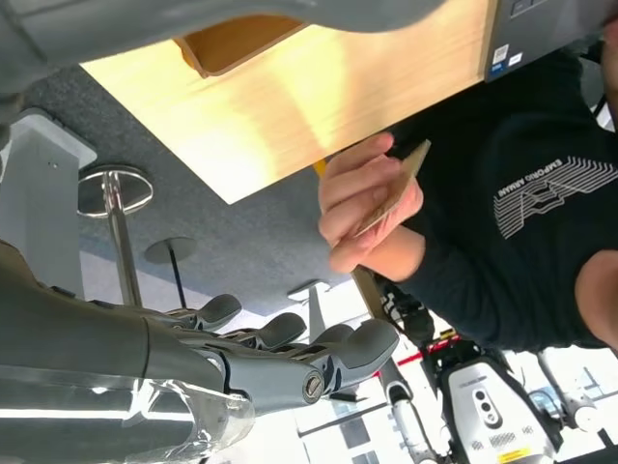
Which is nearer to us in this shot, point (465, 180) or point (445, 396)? Point (465, 180), I think.
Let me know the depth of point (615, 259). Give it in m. The camera is 0.623 m from point (615, 259).
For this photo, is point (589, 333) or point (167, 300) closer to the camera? Point (589, 333).
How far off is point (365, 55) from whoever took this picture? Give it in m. Point (365, 55) sits about 0.458 m away.
